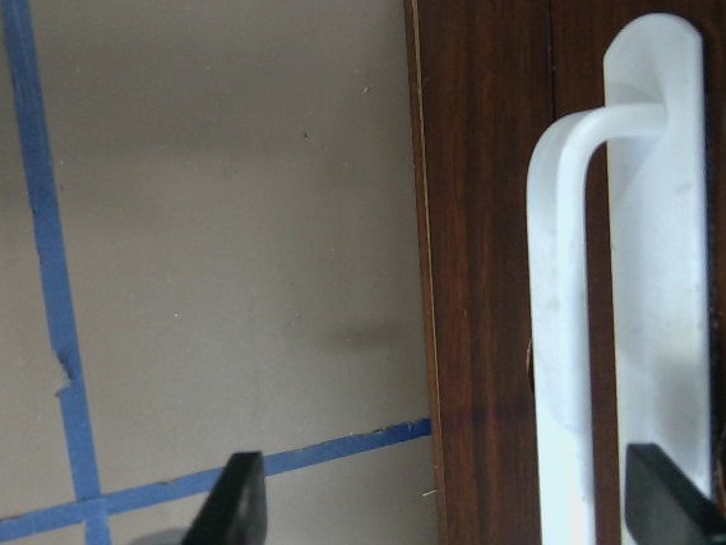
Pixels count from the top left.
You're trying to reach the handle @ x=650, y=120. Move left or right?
right
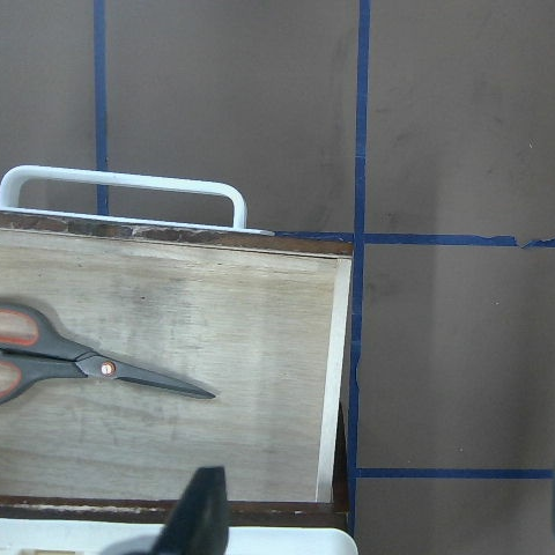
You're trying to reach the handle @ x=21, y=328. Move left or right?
left
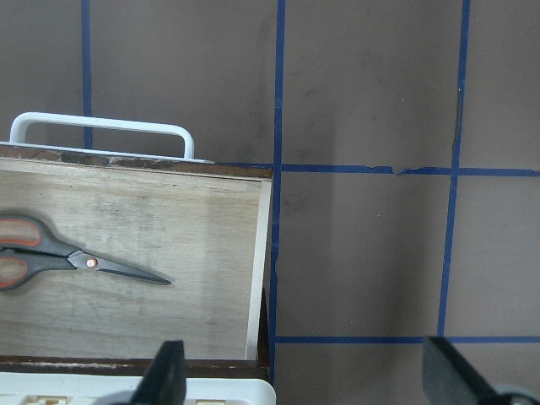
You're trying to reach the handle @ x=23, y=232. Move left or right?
left
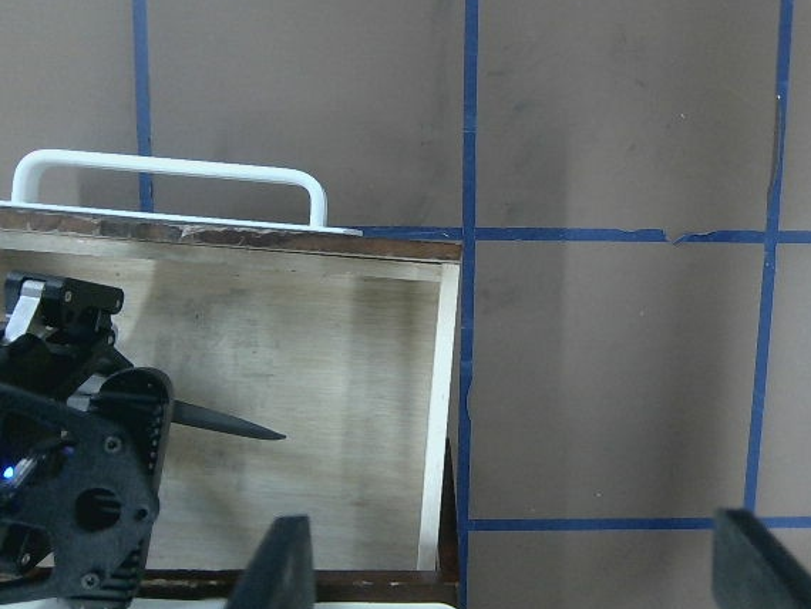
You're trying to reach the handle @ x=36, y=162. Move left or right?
left
